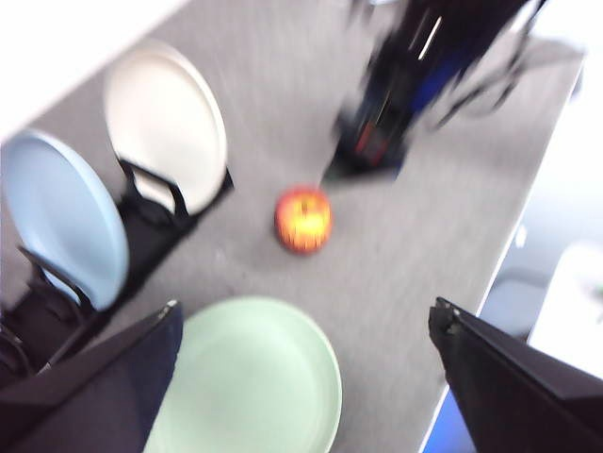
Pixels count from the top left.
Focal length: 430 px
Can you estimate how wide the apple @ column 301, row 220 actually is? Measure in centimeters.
6.8 centimeters
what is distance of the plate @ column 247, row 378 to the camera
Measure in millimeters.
446 millimeters
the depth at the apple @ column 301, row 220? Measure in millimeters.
488 millimeters
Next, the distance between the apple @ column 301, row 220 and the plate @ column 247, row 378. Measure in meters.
0.180 meters
